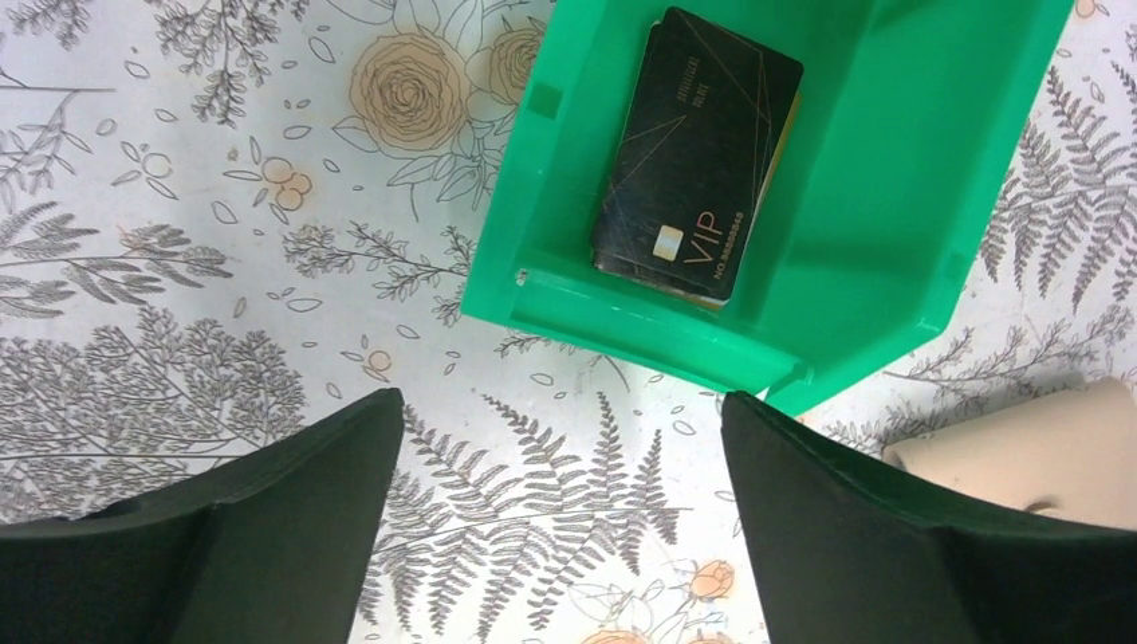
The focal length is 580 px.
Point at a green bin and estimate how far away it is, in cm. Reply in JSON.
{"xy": [925, 67], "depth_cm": 17.4}
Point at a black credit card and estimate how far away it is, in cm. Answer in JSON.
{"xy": [716, 86], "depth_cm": 19.9}
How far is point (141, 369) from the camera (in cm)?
19.3
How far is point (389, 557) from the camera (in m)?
0.216
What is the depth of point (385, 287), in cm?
20.2
